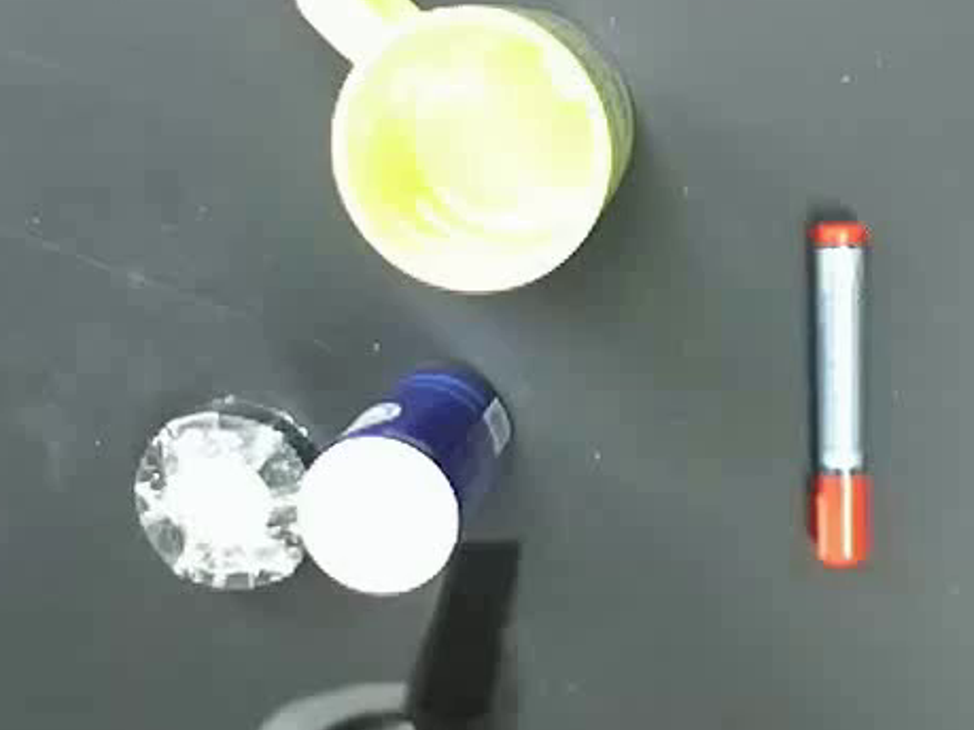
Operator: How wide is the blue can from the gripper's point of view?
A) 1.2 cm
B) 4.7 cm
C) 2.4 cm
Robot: B) 4.7 cm
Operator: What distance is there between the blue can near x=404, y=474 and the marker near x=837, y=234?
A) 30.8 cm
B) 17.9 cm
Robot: B) 17.9 cm
